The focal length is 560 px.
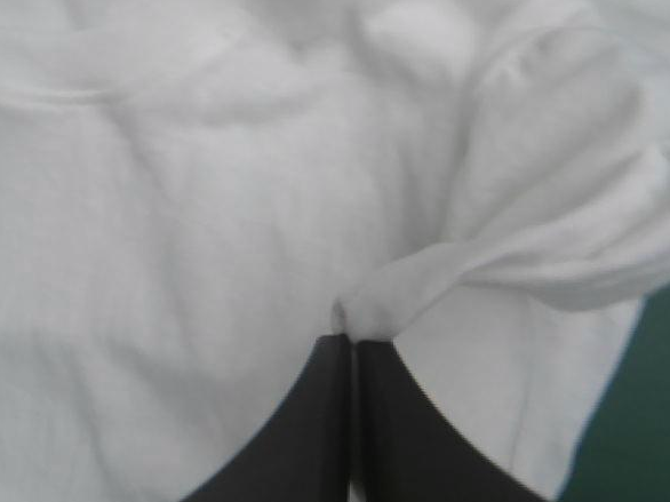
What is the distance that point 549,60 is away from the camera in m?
0.162

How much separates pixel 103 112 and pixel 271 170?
0.201 feet

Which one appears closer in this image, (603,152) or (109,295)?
(603,152)

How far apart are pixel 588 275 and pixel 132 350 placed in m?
0.150

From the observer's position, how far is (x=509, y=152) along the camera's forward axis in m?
0.164

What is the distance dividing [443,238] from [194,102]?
0.091 metres

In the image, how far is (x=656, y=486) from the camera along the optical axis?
0.576 feet

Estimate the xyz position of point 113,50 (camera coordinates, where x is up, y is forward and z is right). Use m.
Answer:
(0.066, 0.185, -0.072)

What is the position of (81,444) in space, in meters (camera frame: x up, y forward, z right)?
(-0.069, 0.210, -0.091)

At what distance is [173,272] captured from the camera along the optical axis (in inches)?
7.58

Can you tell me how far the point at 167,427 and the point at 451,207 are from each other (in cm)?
12.3

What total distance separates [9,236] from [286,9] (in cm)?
12.6

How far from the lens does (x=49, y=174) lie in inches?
7.80

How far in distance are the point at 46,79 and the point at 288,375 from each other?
12.9 cm

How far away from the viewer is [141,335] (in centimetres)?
19.9

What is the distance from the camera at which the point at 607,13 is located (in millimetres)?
159

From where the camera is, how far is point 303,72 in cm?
17.7

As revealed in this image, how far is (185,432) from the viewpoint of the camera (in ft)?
0.656

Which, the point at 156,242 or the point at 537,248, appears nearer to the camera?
the point at 537,248

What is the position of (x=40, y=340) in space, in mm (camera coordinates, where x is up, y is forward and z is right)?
(-32, 208, -106)
